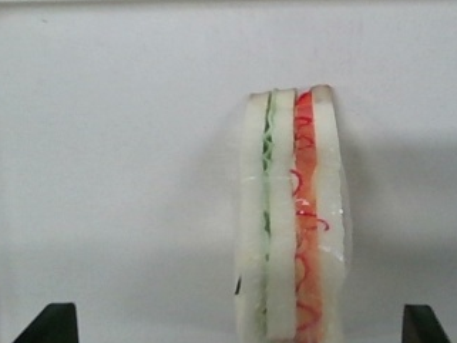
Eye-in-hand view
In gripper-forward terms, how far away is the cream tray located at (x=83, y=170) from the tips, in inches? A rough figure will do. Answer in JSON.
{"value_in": 6}
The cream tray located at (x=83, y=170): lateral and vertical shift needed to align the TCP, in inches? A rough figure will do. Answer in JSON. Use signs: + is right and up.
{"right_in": -4, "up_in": 0}
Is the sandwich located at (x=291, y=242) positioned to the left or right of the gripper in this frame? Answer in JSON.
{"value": "right"}
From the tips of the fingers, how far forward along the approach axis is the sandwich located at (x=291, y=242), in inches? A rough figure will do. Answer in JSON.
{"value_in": 3}
